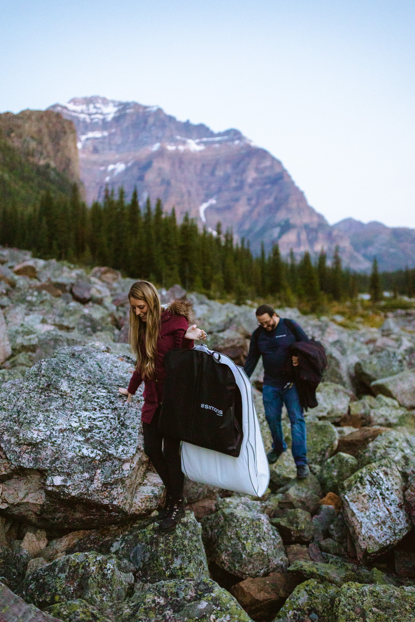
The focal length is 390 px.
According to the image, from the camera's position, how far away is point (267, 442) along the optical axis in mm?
6379

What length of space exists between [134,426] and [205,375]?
123 cm

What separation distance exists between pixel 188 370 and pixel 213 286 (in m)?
47.7

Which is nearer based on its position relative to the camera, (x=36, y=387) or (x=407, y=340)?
(x=36, y=387)

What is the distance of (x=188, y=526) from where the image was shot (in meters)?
3.71

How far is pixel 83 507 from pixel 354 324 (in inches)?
1372

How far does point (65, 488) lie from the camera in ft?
11.7

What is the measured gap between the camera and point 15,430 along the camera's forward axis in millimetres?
3777

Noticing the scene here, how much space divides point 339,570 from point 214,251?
212 ft

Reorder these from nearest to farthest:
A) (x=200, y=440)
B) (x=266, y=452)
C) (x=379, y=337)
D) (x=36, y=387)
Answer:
(x=200, y=440) < (x=36, y=387) < (x=266, y=452) < (x=379, y=337)

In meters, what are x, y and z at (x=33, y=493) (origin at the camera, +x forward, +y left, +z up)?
(3.66, 1.63, -1.72)

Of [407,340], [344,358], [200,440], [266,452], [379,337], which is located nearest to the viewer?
[200,440]

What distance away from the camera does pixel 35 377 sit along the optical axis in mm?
4301

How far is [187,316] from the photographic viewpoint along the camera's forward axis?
376 cm

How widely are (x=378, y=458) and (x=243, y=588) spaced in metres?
2.28

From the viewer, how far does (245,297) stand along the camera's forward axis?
46.9 meters

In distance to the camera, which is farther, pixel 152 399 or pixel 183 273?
pixel 183 273

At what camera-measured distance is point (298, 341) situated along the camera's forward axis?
5.58m

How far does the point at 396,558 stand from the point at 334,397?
438cm

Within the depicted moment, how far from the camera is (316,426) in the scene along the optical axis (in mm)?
6574

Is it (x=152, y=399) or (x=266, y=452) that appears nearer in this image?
(x=152, y=399)

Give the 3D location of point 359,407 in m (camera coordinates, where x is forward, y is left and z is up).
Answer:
(8.15, -3.16, -2.02)

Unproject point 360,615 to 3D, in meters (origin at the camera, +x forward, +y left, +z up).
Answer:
(2.82, -1.10, -2.20)
